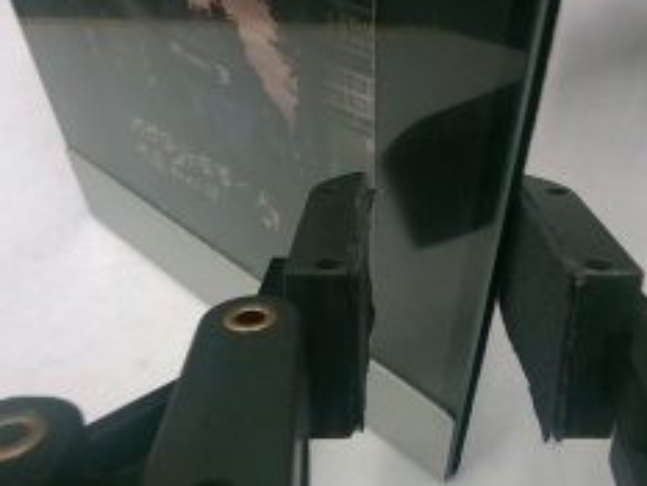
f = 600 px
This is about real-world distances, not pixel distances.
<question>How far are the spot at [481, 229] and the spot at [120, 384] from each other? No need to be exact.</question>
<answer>133mm</answer>
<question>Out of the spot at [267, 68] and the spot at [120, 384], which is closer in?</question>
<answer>the spot at [267, 68]</answer>
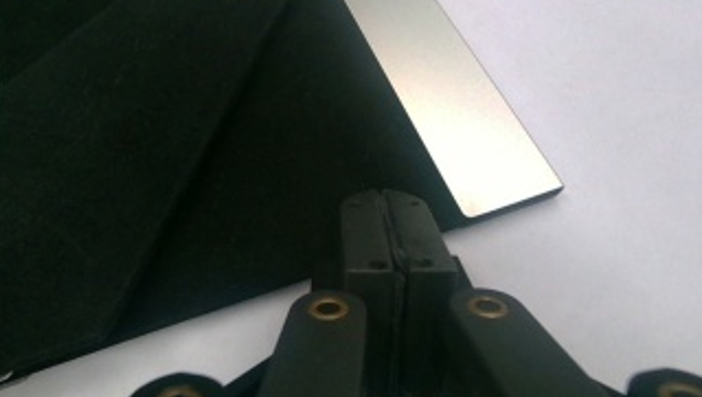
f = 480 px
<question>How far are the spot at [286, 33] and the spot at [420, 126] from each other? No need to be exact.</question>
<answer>53mm</answer>
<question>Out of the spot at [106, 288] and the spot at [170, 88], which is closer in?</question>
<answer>the spot at [106, 288]</answer>
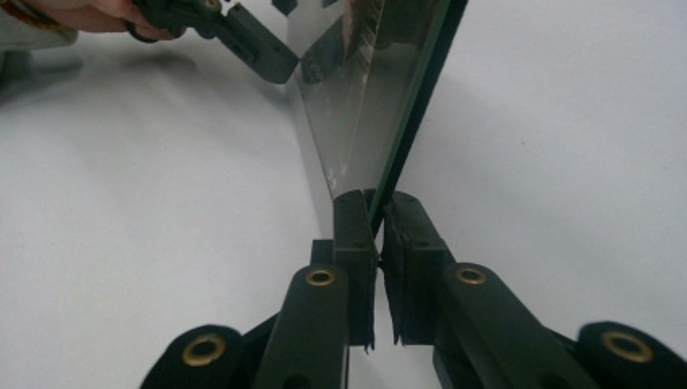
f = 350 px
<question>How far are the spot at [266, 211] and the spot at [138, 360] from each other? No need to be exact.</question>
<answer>80mm</answer>
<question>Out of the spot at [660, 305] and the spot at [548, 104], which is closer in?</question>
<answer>the spot at [660, 305]</answer>
